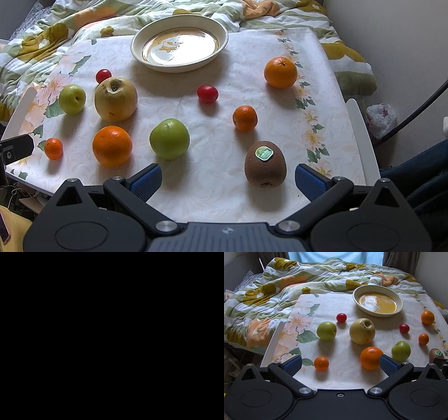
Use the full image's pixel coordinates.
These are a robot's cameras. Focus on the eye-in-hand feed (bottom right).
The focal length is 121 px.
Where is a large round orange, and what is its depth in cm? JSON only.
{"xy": [371, 358], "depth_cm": 24.8}
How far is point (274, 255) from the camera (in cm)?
113.5
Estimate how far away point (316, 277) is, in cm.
93.0
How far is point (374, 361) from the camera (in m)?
0.246
